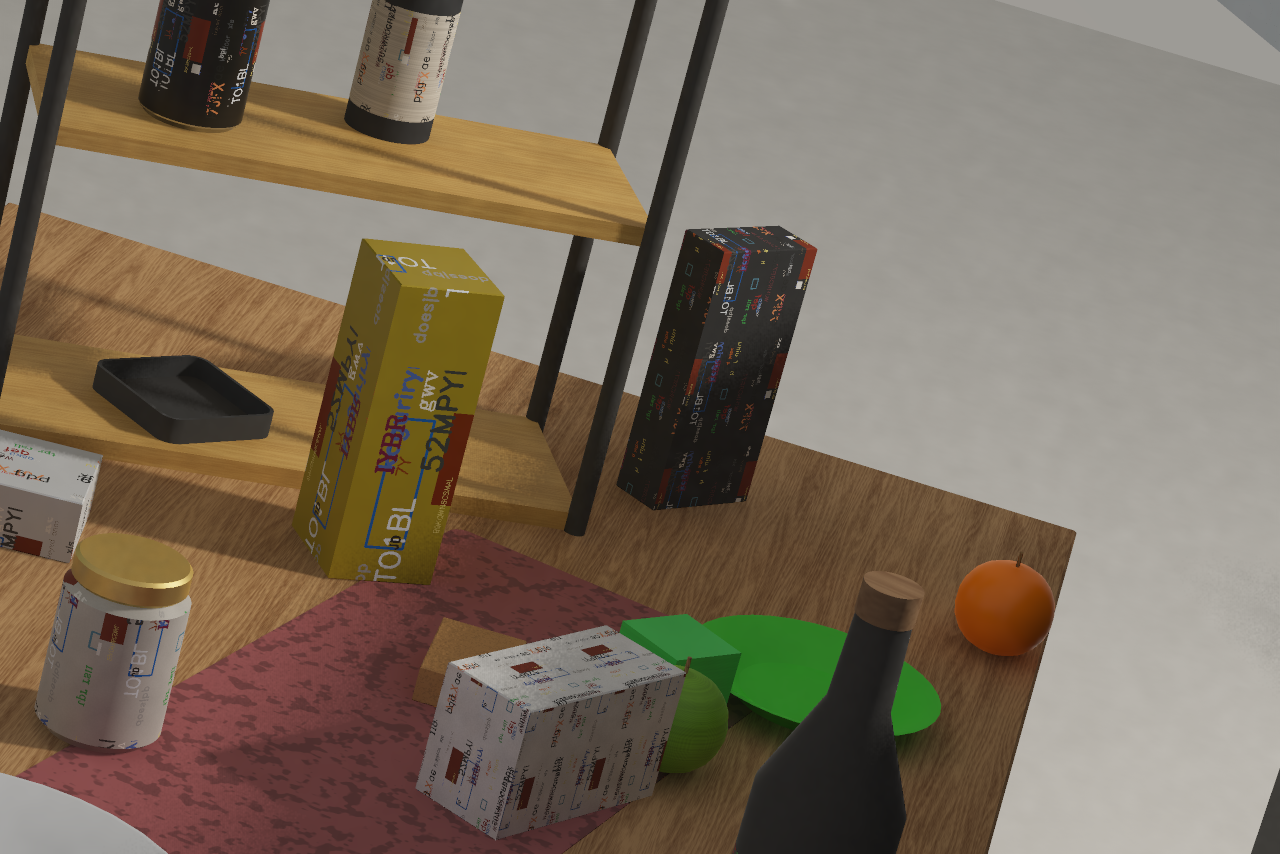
depth from camera for the tray seen at (x=182, y=399)
Use m. Number only. -> 2.90
For my depth test, please say which of the surface at (x=431, y=399) and the surface at (x=515, y=267) is the farther object. -> surface at (x=515, y=267)
Compute the depth of the box seen at (x=716, y=366) in camera coordinates. Use m. Number only. -> 2.95
Along the viewing direction, how far away is the surface at (x=221, y=551)? Use m. Number only. -> 2.73
is the jar seen at (x=115, y=643) nearer to camera compared to the surface at (x=309, y=421) -> yes
